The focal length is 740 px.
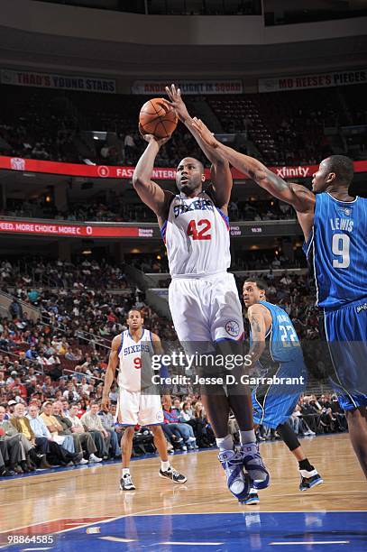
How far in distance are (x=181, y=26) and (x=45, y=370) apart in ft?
66.9

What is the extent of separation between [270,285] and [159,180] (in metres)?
6.80

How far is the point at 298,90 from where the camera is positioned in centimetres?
3806

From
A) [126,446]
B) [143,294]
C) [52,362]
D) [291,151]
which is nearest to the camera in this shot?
[126,446]

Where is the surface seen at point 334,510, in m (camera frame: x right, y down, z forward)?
(1.16, 1.81, 5.70)

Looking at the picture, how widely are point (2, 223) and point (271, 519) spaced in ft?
77.4

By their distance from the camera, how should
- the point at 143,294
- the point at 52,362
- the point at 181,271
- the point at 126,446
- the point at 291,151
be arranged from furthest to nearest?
the point at 291,151 → the point at 143,294 → the point at 52,362 → the point at 126,446 → the point at 181,271

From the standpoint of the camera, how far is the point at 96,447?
13.5m

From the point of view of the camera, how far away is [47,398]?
15.5 metres

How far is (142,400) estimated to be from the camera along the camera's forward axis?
29.7 ft

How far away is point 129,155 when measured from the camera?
32.8 m

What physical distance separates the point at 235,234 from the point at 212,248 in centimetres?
2684

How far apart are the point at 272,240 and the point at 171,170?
7.80 meters

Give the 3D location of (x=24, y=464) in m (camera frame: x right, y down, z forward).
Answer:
(-2.57, 3.04, 11.96)

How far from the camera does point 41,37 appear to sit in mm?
31641

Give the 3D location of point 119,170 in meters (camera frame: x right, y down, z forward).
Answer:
(-2.70, -4.44, 31.20)

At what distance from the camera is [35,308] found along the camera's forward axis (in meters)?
24.8

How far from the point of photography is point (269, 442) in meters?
17.0

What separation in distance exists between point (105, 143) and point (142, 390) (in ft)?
84.6

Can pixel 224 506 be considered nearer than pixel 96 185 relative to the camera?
Yes

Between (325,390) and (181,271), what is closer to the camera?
(181,271)

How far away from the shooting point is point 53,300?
84.0 ft

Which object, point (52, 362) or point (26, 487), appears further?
point (52, 362)
